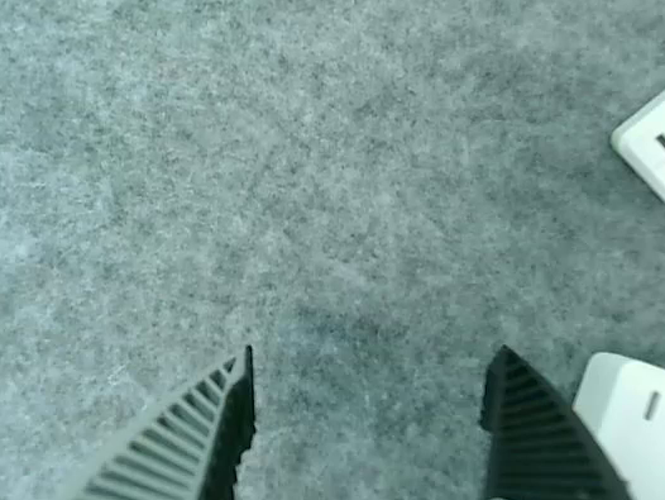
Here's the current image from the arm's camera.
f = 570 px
[request] Quick one: depth of the counter at column 230, row 150?
[reply] 0.158 m.
[request] Give me the depth of the surface at column 234, row 146.
[reply] 0.158 m.
[request] Tell me which of the surface at column 207, row 296 and the surface at column 577, row 461 is more distant from the lens.
[reply] The surface at column 207, row 296.
[request] how far the counter at column 230, row 150 from the surface at column 520, row 13
[reply] 0.093 m.
[request] What's the depth to the surface at column 398, row 86?
[reply] 0.164 m.
[request] Quick one: depth of the surface at column 520, row 13?
[reply] 0.170 m.
[request] Does the gap between the lens and the surface at column 15, row 68 exceed 0.2 m?
[reply] Nope.
